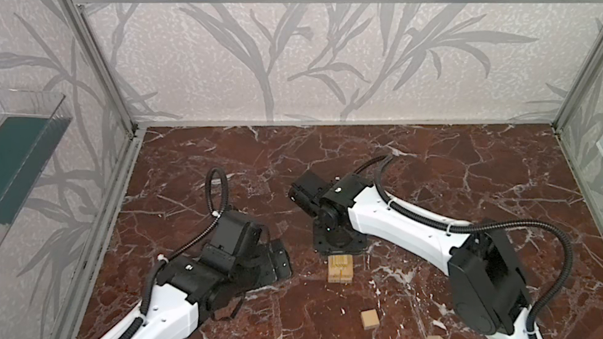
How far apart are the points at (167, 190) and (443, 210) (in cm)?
66.8
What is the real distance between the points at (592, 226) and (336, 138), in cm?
64.8
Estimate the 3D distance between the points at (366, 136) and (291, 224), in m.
0.341
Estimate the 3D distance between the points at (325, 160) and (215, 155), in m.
0.285
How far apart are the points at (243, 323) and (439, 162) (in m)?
0.619
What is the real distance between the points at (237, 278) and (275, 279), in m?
0.098
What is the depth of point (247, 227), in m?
0.645
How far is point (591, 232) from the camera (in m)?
1.033
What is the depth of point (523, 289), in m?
0.597
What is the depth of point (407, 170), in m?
1.146
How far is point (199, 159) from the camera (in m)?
1.171
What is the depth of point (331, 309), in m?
0.913
